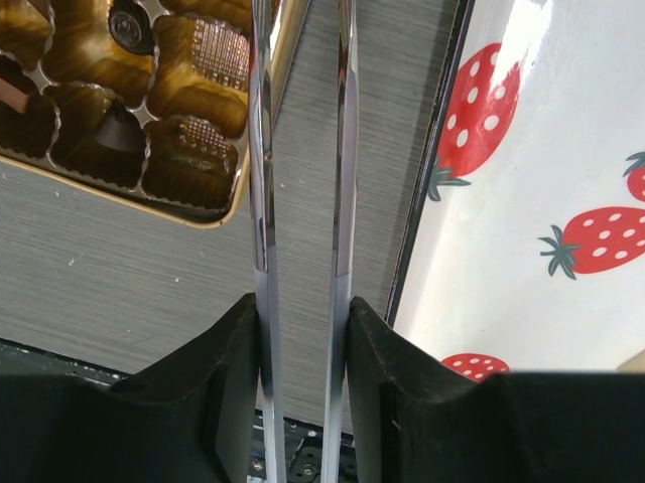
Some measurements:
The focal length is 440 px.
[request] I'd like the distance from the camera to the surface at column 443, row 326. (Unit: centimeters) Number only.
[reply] 30.2
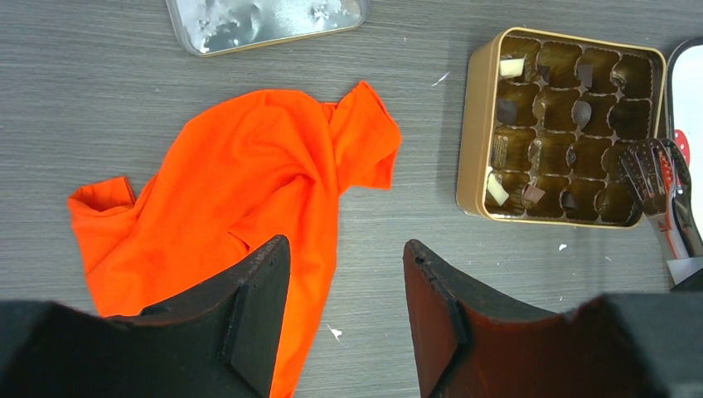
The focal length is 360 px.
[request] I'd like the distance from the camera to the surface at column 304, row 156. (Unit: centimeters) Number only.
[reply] 32.7
